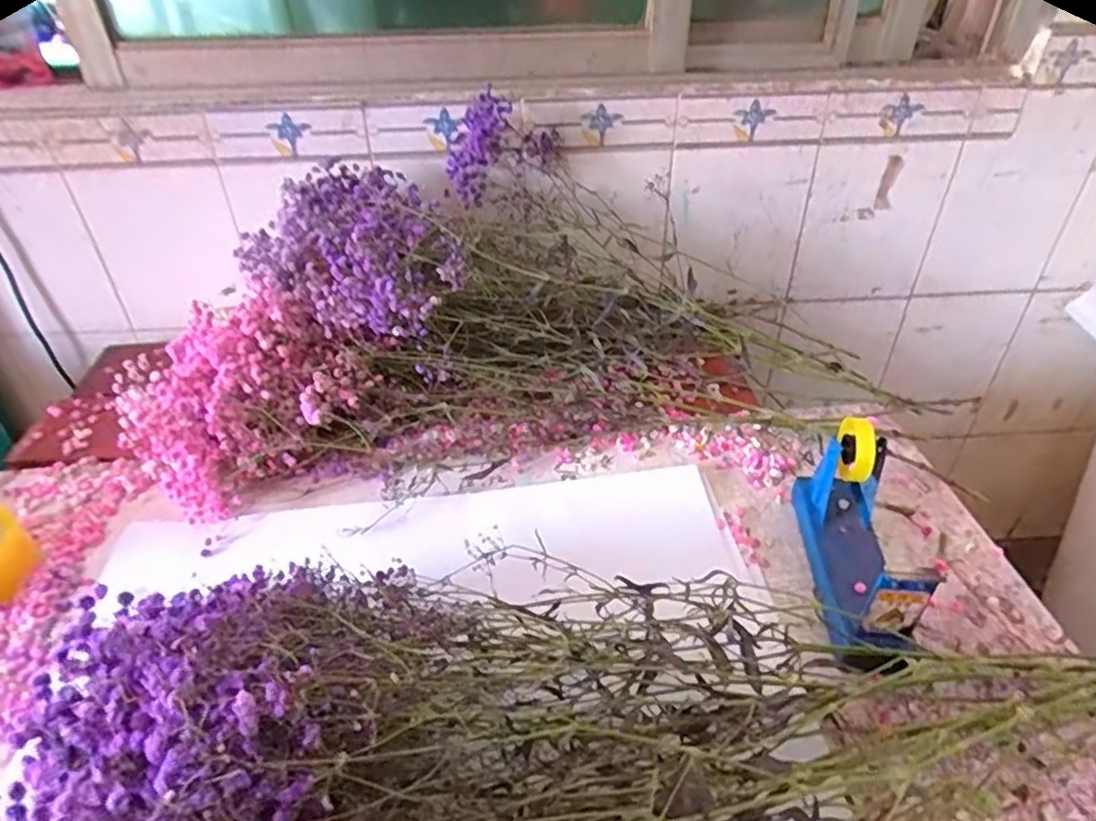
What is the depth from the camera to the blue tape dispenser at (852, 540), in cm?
59.8
